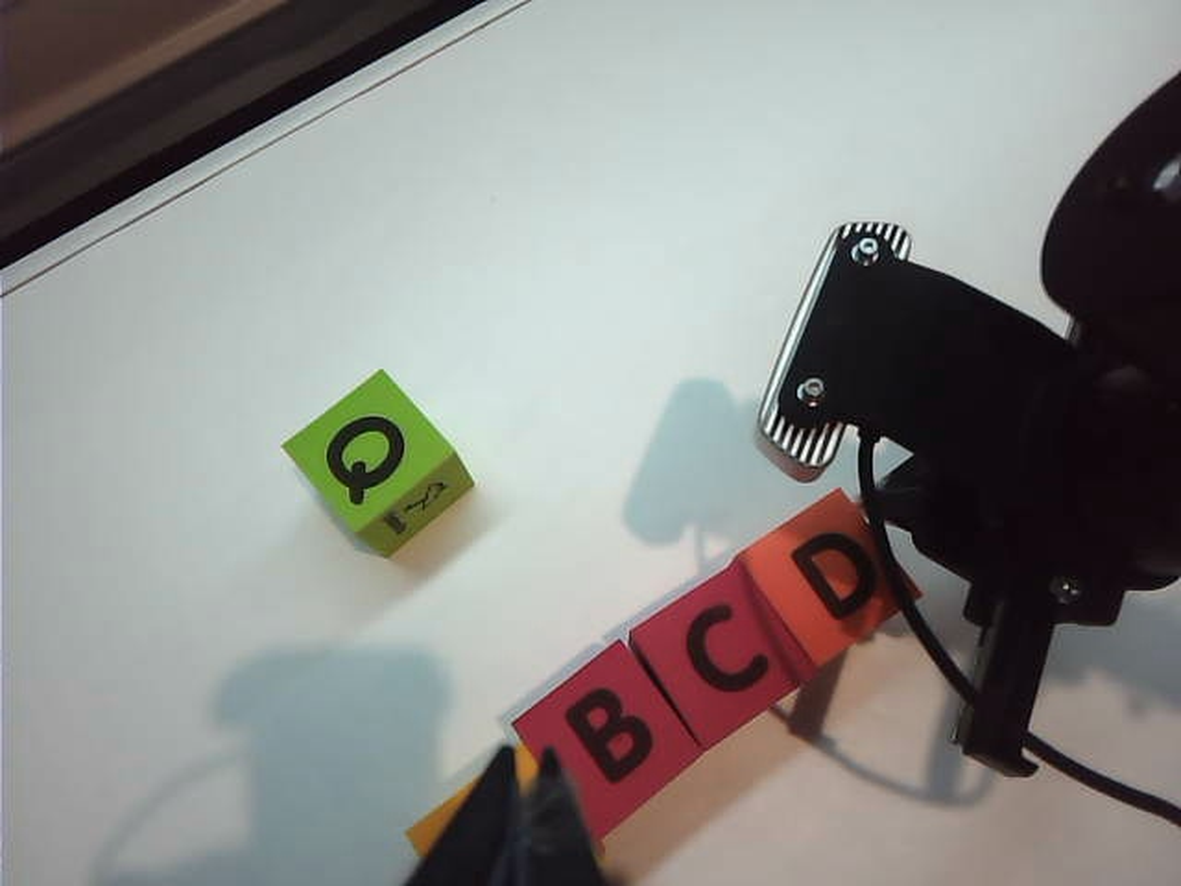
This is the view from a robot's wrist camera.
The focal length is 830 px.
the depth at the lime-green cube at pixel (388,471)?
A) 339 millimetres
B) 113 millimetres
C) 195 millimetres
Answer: A)
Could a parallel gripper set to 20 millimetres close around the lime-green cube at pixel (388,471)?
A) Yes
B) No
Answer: B)
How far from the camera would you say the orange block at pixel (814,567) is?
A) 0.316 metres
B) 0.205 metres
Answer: A)
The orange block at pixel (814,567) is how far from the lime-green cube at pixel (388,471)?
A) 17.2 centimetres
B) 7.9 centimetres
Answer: A)
